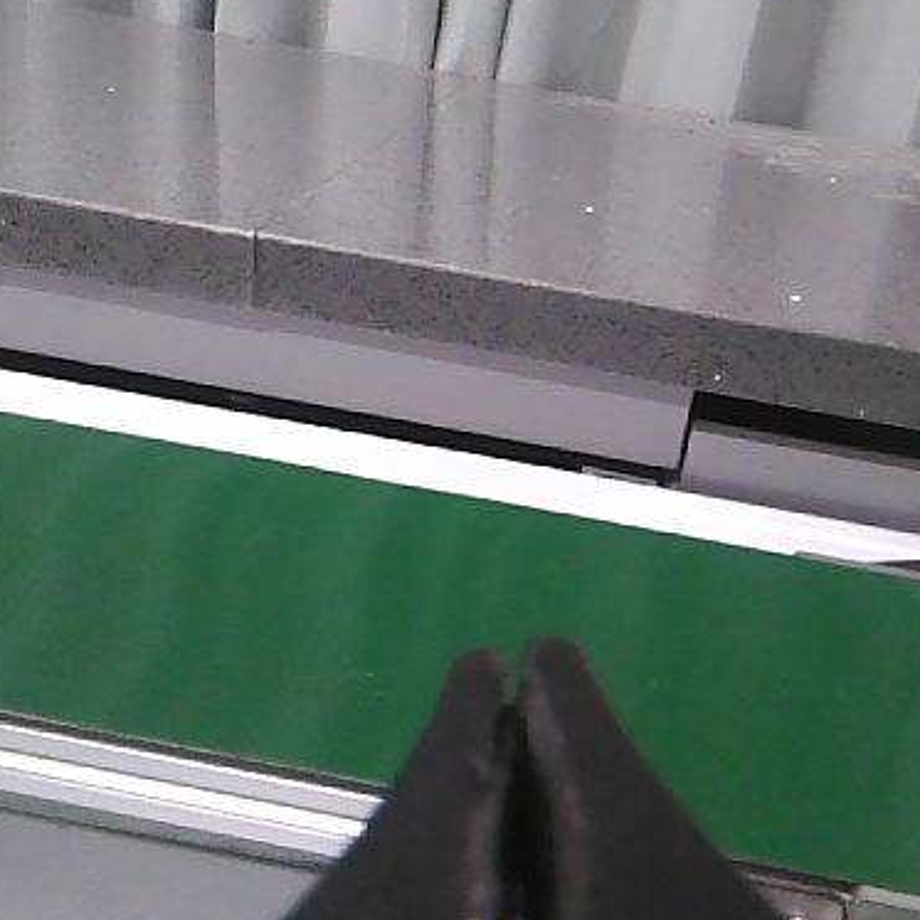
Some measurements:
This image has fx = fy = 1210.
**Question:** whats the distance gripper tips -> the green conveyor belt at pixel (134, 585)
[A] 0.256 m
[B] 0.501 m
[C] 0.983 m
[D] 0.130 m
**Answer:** [A]

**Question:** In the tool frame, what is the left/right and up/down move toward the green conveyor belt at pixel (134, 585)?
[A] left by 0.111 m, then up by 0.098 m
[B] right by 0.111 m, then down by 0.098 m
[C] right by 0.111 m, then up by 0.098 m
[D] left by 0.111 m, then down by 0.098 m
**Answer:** [D]

